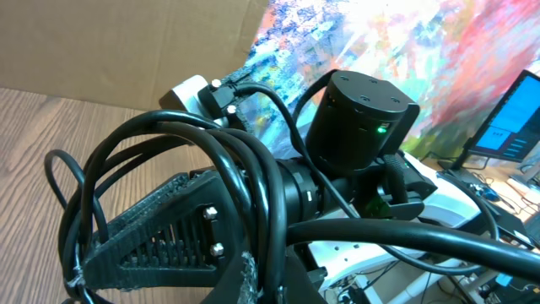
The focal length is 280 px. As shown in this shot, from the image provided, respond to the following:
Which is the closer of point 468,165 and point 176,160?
point 176,160

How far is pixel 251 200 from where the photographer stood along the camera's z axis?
0.088m

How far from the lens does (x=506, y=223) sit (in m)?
1.035

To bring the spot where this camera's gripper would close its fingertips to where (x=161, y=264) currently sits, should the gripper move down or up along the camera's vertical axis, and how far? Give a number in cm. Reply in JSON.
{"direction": "down", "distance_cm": 2.5}

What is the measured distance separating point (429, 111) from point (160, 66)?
3.573 feet

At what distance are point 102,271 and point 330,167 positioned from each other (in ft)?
0.517

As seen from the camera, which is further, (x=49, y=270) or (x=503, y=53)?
(x=503, y=53)

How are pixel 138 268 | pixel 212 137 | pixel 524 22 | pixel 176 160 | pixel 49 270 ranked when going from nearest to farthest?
pixel 212 137 → pixel 138 268 → pixel 49 270 → pixel 176 160 → pixel 524 22

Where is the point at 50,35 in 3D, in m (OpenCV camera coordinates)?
(-0.468, -0.249, 0.576)

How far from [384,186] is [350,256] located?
170 mm

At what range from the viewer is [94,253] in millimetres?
132

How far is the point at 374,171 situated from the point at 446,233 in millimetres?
176

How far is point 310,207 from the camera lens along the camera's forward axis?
0.206 m

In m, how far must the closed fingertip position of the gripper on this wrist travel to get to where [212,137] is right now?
0.045

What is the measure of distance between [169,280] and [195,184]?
0.052 m

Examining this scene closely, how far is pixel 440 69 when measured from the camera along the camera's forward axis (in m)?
1.032

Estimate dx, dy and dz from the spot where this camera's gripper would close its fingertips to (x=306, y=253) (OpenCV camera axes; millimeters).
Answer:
(49, 101, 270)

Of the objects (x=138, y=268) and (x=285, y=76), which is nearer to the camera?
(x=138, y=268)

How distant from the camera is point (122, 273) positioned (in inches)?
5.33

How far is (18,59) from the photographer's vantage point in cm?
58.6

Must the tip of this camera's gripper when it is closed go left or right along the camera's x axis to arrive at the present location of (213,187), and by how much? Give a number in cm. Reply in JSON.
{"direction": "left", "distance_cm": 3.0}

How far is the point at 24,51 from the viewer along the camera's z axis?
580 mm

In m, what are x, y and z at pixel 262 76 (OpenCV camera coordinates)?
(-0.024, -0.223, 0.808)

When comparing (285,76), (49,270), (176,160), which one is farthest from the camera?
(285,76)

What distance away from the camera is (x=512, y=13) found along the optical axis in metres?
0.965

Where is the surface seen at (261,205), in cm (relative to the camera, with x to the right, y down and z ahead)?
(-0.3, 1.6, 8.5)

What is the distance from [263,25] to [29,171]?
0.593 m
